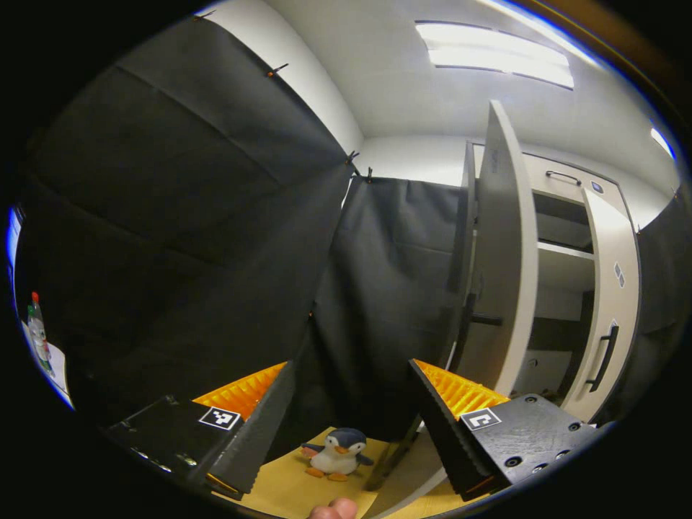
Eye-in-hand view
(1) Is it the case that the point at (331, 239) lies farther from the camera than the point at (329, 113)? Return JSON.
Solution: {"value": false}
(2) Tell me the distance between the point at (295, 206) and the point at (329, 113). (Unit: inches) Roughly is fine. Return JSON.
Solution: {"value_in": 44}
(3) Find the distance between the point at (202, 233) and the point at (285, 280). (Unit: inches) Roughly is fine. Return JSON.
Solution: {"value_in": 12}
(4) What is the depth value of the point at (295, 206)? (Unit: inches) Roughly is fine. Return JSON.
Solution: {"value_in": 28}
